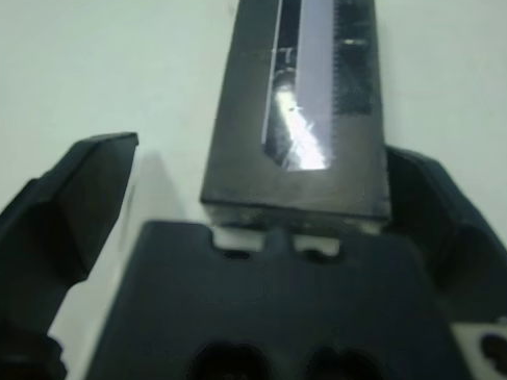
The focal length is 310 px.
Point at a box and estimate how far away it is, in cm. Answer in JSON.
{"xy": [297, 158], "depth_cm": 9.6}
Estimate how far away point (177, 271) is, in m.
0.05
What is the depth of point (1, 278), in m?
0.06
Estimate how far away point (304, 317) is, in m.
0.04
